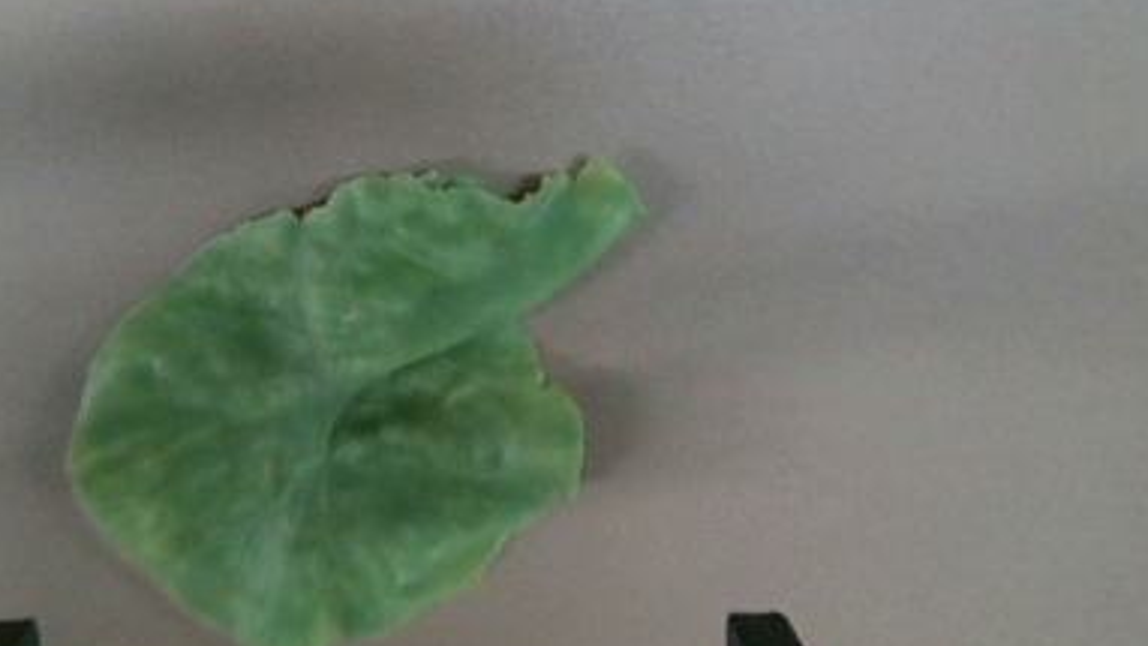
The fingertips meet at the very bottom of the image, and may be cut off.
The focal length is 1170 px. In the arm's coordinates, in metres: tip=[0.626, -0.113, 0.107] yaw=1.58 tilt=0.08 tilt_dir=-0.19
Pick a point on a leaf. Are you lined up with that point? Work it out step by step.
Leaf: pixel (320, 428)
Where the gripper would land: (420, 374)
Gap right in the picture ≈ -0.024 m
Gap up in the picture ≈ -0.013 m
Picture right, in the arm's axes = (cos(yaw), sin(yaw)) = (cos(1.58), sin(1.58)) = (-0.009, 1.000)
Picture up, in the arm's axes = (-sin(yaw), cos(yaw)) = (-1.000, -0.009)
Move = gap right × picture right + gap up × picture up = -0.024 × (-0.009, 1.000) + (-0.013) × (-1.000, -0.009) = (0.013, -0.024) m
New position = tip + move = (0.626, -0.113) + (0.013, -0.024) = (0.639, -0.137) m
Length of the move = √(0.013² + (-0.024)²) = 0.027 m
Lined up (within 0.02 m)? 0.027 ≥ 0.02, so no
